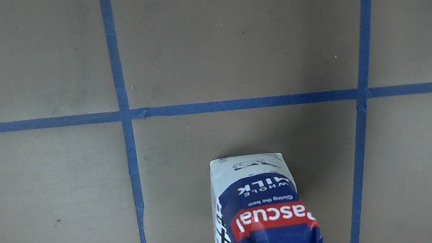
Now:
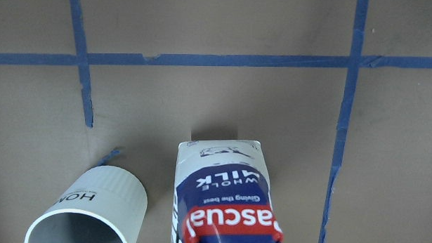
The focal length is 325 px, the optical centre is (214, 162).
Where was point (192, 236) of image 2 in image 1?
moved
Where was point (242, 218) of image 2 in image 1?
moved
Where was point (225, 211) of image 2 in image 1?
moved
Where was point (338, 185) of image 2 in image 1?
[149, 223]
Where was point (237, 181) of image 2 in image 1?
moved
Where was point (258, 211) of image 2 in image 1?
moved
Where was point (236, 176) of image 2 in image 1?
moved
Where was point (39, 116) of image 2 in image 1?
out of view
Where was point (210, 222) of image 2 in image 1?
moved
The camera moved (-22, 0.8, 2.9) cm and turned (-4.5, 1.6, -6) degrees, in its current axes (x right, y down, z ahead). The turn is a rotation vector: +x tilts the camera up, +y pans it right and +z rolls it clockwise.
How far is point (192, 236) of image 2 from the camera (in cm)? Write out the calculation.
Match in image 1: it moved, so can't triangulate
Estimated depth ≈ 14.8 cm
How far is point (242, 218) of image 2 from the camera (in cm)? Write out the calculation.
Match in image 1: it moved, so can't triangulate
Estimated depth ≈ 15.0 cm
